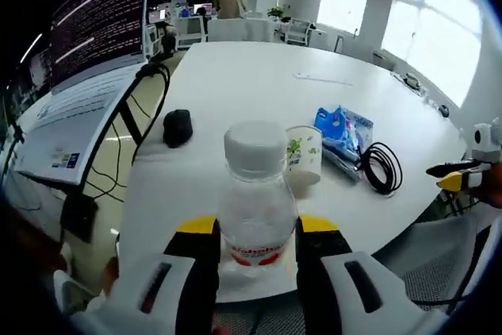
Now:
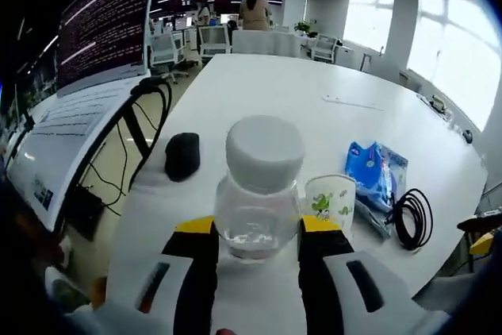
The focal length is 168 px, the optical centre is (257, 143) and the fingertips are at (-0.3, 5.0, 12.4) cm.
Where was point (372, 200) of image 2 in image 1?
[339, 149]
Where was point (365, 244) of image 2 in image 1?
[337, 187]
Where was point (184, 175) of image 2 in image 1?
[180, 142]
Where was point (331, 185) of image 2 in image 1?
[299, 133]
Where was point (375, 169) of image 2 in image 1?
[340, 127]
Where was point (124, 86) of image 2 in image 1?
[128, 71]
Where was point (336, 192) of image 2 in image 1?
[304, 137]
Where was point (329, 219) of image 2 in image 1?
[300, 156]
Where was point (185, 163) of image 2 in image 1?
[180, 132]
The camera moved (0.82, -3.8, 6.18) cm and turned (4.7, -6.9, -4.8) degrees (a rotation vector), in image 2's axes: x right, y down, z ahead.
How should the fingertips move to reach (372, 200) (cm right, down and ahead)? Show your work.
Same point in image 1: (339, 149)
Lens distortion: too large to triangulate
Estimated depth ≈ 19.8 cm
Right of the camera ≈ 17.1 cm
Down from the camera ≈ 8.5 cm
From the fingertips = (right, down, depth) − fingertips = (17.1, 8.5, 19.8) − (-0.3, 5.0, 12.4) = (17.4, 3.5, 7.4) cm
Between the fingers? no
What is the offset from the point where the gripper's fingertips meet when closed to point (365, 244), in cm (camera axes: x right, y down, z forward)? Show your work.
Same point in image 1: (337, 187)
Lens distortion: too large to triangulate
Estimated depth ≈ 17.3 cm
Right of the camera ≈ 15.6 cm
Down from the camera ≈ 14.6 cm
From the fingertips = (right, down, depth) − fingertips = (15.6, 14.6, 17.3) − (-0.3, 5.0, 12.4) = (15.9, 9.6, 4.9) cm
Between the fingers? no
